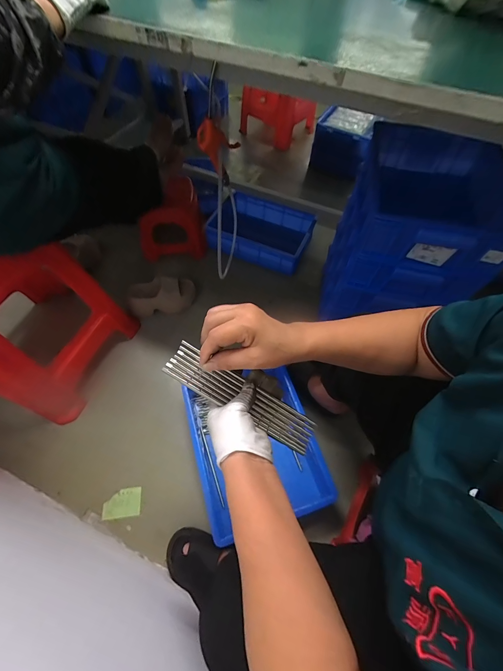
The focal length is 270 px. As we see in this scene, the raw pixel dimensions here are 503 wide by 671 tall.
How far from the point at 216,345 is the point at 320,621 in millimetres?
261

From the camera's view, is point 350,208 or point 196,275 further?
point 196,275

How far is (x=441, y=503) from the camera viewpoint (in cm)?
20.8

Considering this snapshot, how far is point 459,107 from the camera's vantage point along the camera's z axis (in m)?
0.31

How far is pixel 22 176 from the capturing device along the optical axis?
45.4 cm

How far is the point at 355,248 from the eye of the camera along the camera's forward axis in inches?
24.91

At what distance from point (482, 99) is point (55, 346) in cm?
133.2

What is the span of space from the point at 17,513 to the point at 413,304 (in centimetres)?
99.9

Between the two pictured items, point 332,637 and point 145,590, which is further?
point 145,590

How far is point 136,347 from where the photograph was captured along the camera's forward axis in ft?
3.02

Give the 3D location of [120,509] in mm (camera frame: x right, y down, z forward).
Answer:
(-334, 442, 699)

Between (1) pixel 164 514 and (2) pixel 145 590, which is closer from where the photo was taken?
(2) pixel 145 590

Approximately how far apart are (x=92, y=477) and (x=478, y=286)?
106.5 centimetres

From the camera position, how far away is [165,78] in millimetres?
1421

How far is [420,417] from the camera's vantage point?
291 millimetres

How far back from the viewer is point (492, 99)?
0.948ft

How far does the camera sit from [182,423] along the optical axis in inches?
33.91

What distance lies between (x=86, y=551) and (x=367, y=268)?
2.795ft

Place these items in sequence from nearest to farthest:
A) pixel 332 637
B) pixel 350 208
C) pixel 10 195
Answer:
pixel 332 637, pixel 10 195, pixel 350 208

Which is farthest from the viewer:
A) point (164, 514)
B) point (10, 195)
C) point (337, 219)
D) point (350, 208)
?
point (337, 219)

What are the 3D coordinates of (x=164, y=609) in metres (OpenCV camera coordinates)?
(-0.151, 0.475, 0.476)

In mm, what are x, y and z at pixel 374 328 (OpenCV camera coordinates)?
(163, -9, 364)

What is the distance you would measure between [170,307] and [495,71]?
0.94 metres
